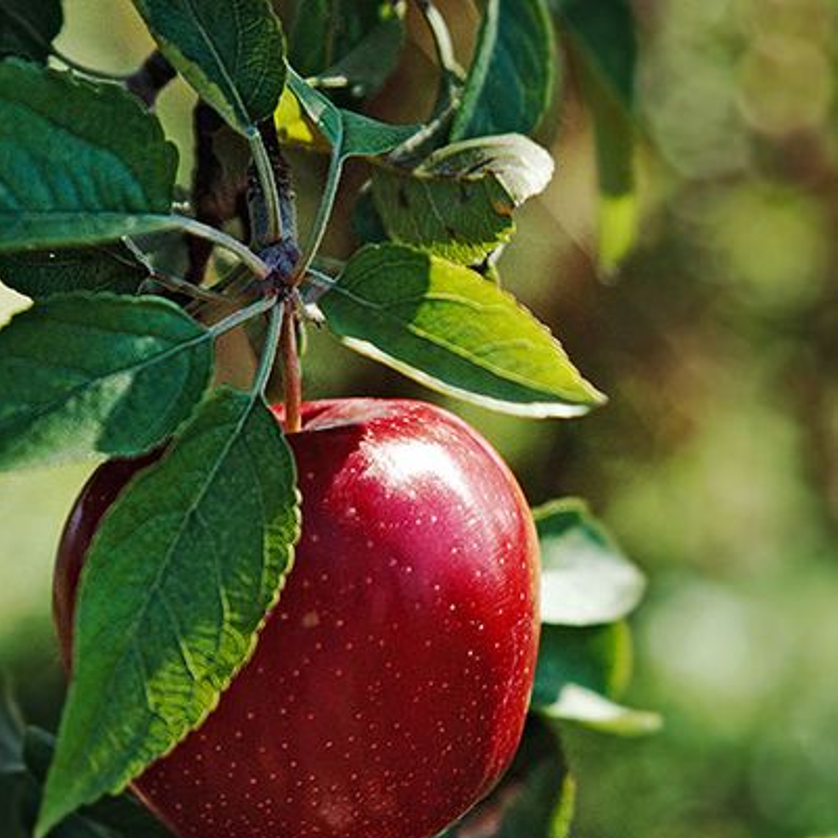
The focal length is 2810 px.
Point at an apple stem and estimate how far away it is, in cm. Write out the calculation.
Location: (291, 370)
Opposite edges: (289, 306), (293, 431)
Size in pixels = sqrt((293 - 289)**2 + (431 - 306)**2) = 125 px
Actual size ~ 2.1 cm
Depth = focal length * actual size / size in pixels = 2810 * 2.1 / 125 = 47.2 cm
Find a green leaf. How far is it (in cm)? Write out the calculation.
Location: (176, 598)
Opposite edges: (42, 832), (264, 406)
Size in pixels = sqrt((264 - 42)**2 + (832 - 406)**2) = 480 px
Actual size ~ 7.2 cm
Depth = focal length * actual size / size in pixels = 2810 * 7.2 / 480 = 42.1 cm
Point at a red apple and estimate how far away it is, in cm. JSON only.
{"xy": [360, 646], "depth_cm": 46.1}
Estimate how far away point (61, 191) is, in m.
0.42
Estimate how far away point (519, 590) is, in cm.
48.1
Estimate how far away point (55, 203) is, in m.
0.42
